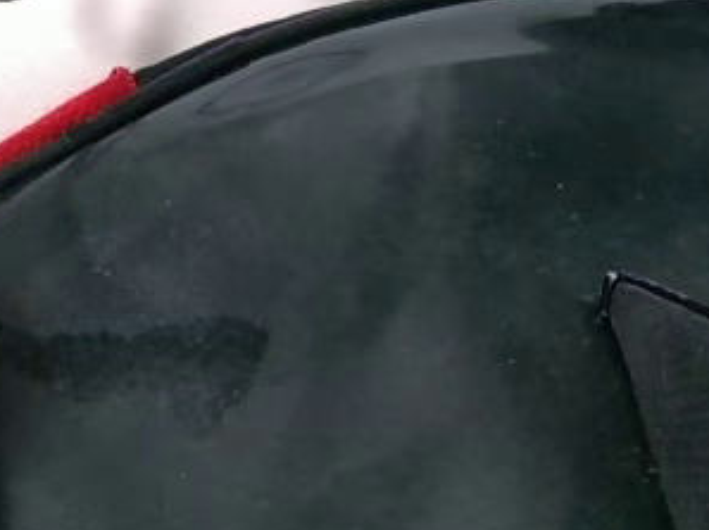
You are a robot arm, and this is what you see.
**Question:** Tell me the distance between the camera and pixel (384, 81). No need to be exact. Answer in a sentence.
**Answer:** The depth is 12 centimeters.

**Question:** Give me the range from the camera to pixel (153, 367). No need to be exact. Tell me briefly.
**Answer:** 10 centimeters or so.

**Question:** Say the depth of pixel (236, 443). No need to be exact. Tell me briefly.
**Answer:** 10 centimeters from the camera.

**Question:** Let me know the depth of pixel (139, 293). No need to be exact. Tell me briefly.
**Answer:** 10 centimeters.

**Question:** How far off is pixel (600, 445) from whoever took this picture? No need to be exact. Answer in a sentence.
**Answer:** I'd say 10 centimeters.

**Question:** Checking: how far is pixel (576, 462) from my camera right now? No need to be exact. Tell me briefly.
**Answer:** Roughly 10 centimeters from the viewpoint.

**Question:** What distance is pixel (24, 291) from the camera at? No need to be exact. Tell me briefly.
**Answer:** Estimated at 10 centimeters.

